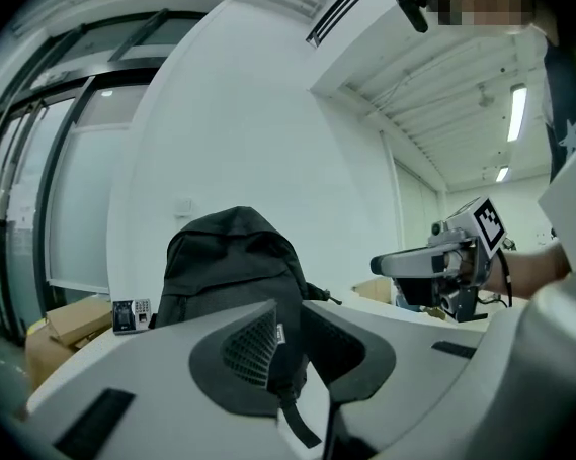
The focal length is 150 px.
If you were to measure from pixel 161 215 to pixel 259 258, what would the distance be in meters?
0.635

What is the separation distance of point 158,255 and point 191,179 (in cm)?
39.9

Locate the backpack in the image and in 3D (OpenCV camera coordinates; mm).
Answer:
(230,267), at (-101, 65, 253)

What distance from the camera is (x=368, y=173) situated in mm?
1350

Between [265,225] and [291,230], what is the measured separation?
2.007 ft

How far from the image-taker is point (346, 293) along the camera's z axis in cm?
71.8

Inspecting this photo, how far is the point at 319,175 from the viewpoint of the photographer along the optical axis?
40.91 inches

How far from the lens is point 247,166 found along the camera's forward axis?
810 millimetres

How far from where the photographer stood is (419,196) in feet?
8.027

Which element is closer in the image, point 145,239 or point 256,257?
point 256,257

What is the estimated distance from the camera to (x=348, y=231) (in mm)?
1126

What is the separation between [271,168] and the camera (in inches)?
34.53

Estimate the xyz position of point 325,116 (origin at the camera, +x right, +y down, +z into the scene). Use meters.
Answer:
(0.330, -1.002, 1.149)

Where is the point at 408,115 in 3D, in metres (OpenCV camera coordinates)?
(1.593, -1.521, 1.425)

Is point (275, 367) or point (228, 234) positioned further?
point (228, 234)

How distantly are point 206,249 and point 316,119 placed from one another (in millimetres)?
1324

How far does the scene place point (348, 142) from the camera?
125.2 centimetres

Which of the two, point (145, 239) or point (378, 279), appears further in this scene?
point (378, 279)
